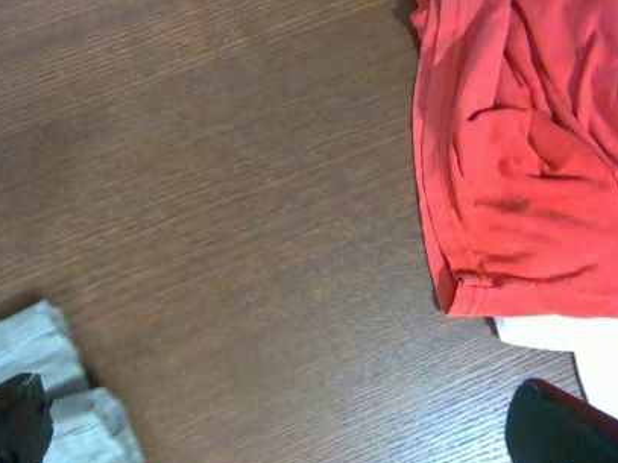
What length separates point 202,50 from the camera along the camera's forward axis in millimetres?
265

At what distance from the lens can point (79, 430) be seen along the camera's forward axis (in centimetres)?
23.5

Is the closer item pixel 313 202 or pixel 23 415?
pixel 23 415

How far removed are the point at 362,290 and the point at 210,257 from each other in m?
0.082

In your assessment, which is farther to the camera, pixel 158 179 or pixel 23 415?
pixel 158 179

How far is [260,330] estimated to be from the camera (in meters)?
0.255

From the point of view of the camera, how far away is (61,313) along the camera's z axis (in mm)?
239

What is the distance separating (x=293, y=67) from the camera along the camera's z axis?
27.3 cm

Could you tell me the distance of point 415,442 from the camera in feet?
0.861

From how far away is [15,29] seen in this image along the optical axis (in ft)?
0.821

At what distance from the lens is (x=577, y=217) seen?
0.266 metres

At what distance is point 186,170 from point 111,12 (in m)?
0.097

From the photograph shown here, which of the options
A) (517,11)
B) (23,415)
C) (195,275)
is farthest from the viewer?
(517,11)

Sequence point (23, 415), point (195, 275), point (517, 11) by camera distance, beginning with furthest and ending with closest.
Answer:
point (517, 11) → point (195, 275) → point (23, 415)

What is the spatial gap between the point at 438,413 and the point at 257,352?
10.1 centimetres

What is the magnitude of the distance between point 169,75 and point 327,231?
0.395 feet

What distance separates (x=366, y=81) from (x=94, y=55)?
0.150 metres

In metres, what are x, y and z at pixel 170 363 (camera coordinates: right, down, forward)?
(-0.070, 0.067, 0.246)

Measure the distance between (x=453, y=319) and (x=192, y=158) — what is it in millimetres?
165

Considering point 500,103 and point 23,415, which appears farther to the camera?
point 500,103

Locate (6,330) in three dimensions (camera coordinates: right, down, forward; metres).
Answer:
(-0.149, 0.049, 0.234)

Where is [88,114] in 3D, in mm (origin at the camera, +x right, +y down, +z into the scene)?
(-116, -62, 251)

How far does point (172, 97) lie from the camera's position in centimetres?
26.0
